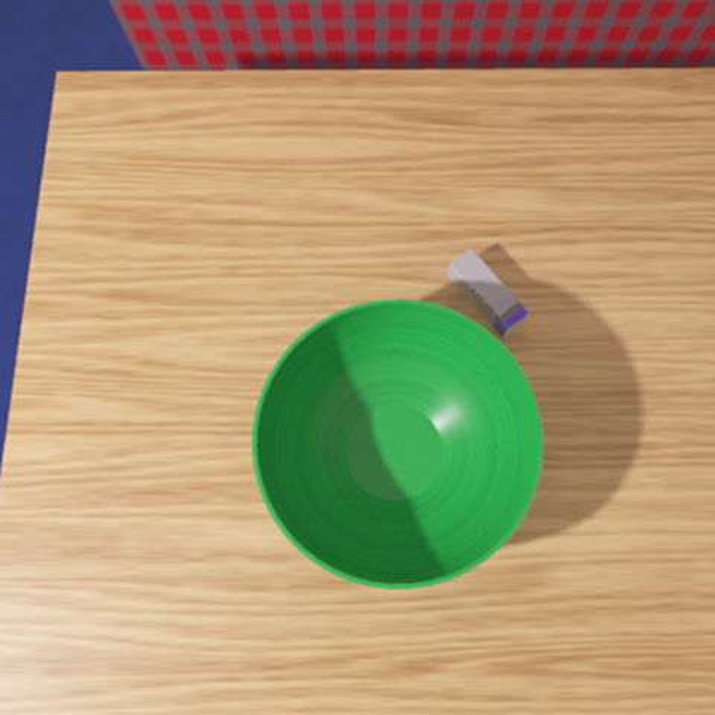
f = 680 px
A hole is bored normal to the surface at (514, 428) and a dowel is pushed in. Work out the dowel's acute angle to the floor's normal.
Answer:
62 deg
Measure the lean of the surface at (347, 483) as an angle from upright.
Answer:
59 deg
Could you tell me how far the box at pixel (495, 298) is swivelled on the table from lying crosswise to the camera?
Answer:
52 deg
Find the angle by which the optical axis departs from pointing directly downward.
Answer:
15 deg
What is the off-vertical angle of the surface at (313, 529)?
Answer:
32 deg
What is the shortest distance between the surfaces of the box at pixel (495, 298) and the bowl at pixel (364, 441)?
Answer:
4.3 cm
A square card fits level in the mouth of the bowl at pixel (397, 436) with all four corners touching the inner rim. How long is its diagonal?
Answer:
18.2 cm
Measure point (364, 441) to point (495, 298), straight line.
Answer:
14.8 cm
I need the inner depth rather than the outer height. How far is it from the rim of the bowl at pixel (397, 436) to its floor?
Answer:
7.4 cm
